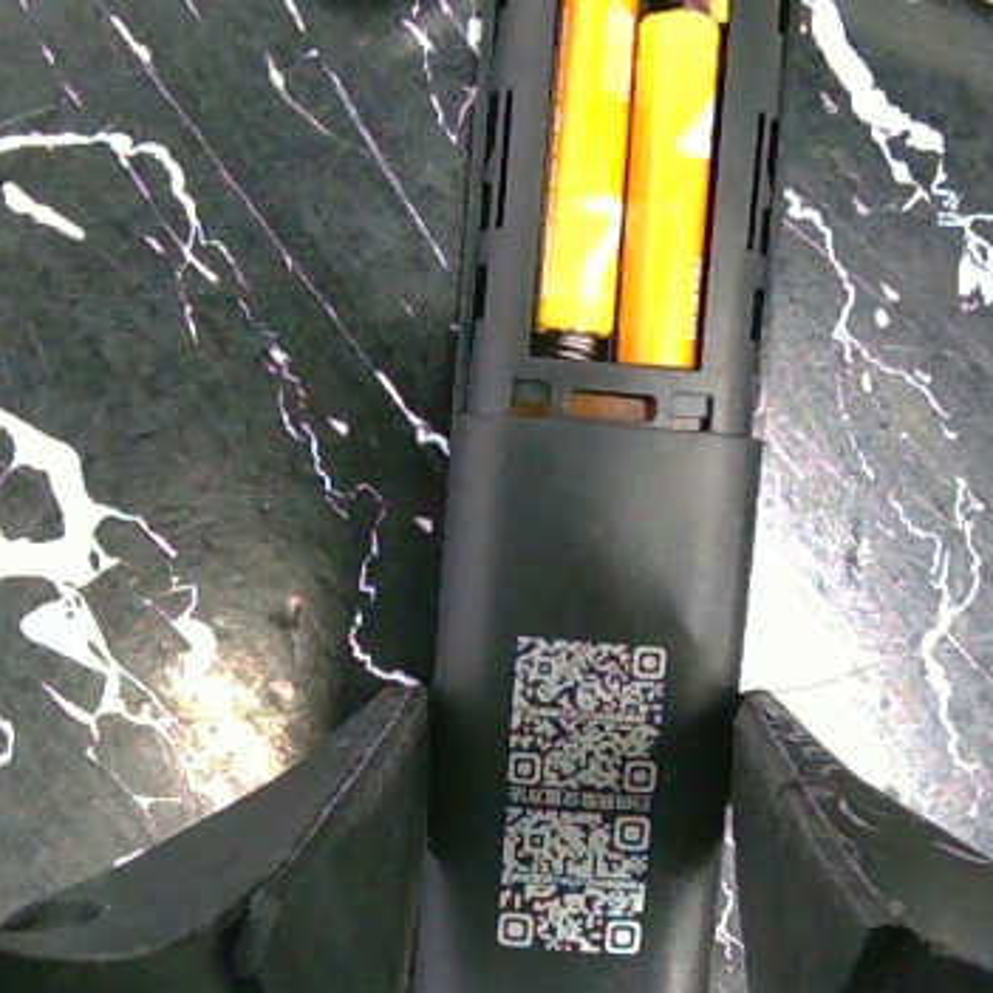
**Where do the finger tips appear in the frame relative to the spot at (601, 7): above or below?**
Below.

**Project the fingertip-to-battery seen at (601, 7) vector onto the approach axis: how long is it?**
Approximately 5.6 cm.

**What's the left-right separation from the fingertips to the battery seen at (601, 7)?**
0.3 cm right.

